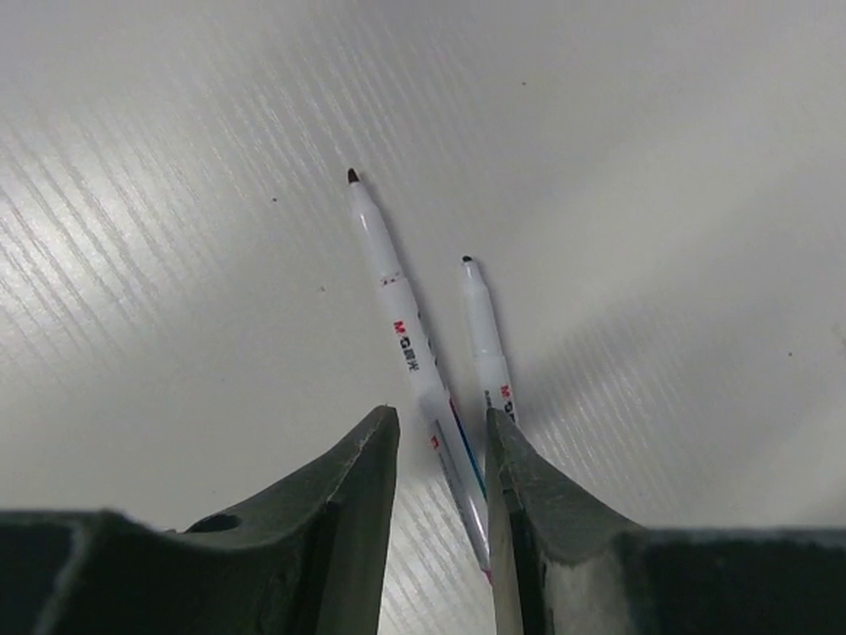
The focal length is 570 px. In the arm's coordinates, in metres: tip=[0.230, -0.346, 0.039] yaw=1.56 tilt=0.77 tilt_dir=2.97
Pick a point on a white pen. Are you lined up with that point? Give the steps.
White pen: at (412, 345)
Where the gripper would land if lowered straight down: (459, 409)
Error right in the image ~ -0.013 m
Error up in the image ~ 0.020 m
Image right, in the arm's axes = (cos(yaw), sin(yaw)) = (cos(1.56), sin(1.56)) = (0.011, 1.000)
Image up, in the arm's axes = (-sin(yaw), cos(yaw)) = (-1.000, 0.011)
Move = error right * image right + error up * image up = -0.013 * (0.011, 1.000) + 0.020 * (-1.000, 0.011) = (-0.020, -0.013) m
Goal = tip + move = (0.230, -0.346) + (-0.020, -0.013) = (0.210, -0.359) m
Length of the move = sqrt((-0.020)**2 + (-0.013)**2) = 0.024 m
Lined up (within 0.02 m)? 0.024 >= 0.02, so no
